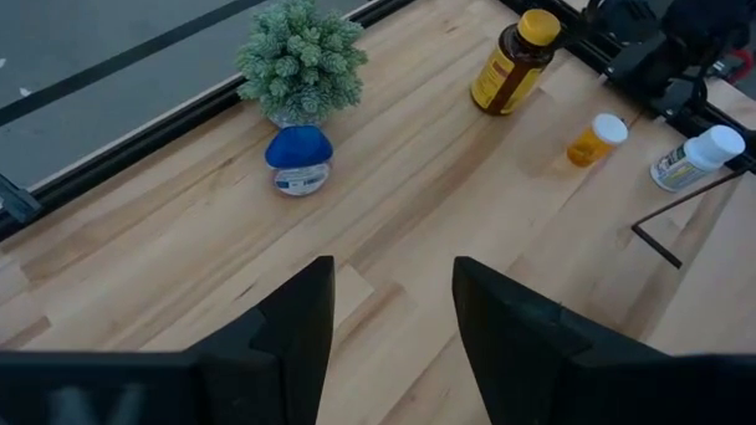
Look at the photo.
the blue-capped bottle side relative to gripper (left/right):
left
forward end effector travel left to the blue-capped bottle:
30.1 cm
